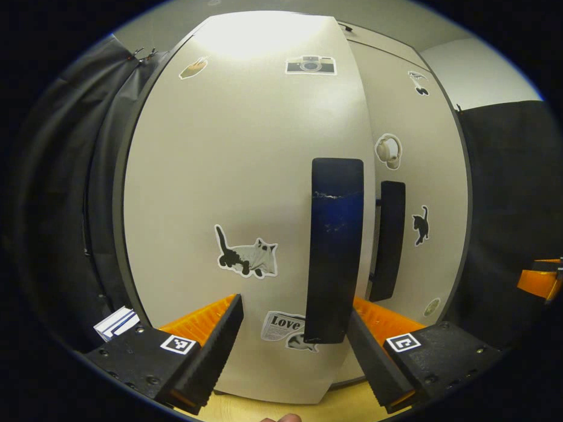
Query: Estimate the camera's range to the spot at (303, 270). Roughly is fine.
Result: around 6 inches
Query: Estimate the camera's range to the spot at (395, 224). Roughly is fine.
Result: around 7 inches
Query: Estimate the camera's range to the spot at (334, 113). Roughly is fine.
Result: around 5 inches
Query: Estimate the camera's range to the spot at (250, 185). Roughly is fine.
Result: around 6 inches
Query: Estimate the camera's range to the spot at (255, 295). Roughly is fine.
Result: around 6 inches
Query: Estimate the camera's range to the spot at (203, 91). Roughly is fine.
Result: around 6 inches
